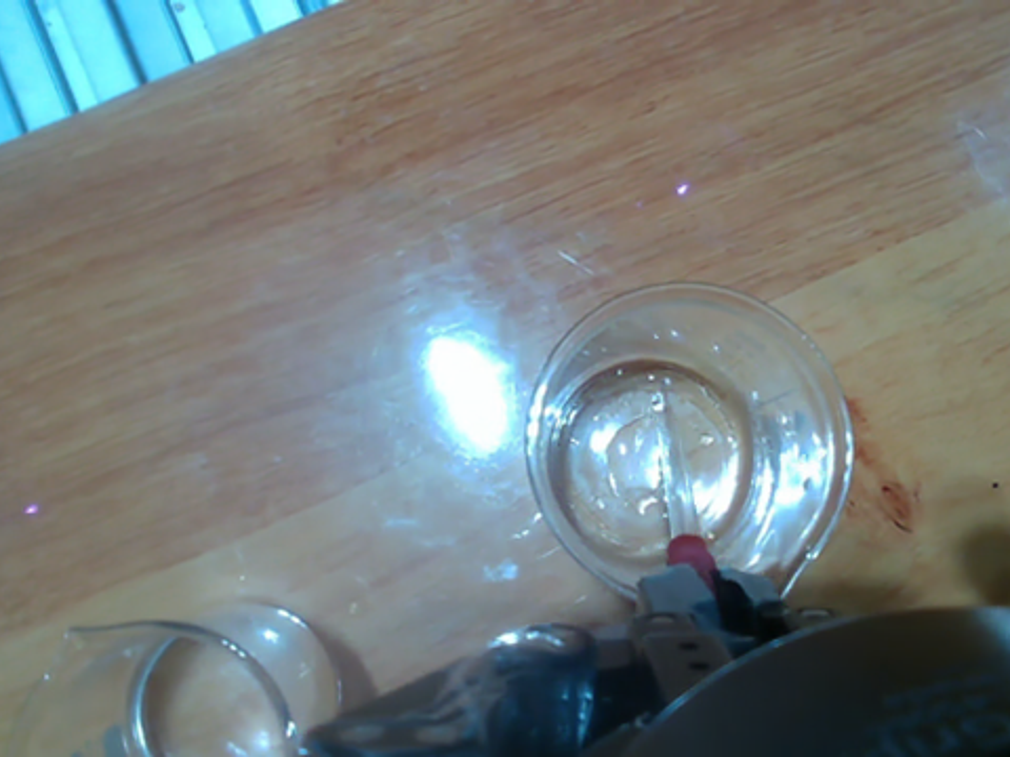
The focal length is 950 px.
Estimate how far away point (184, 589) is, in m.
0.328
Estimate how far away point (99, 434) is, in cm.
33.4
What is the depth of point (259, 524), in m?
0.331
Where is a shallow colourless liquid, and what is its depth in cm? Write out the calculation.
Location: (649, 453)
Edges: (552, 461), (750, 461)
Size in pixels = 750 - 552 = 198 px
Real size ~ 6.9 cm
Distance from the camera = focal length * real size / size in pixels = 950 * 6.9 / 198 = 33.1 cm
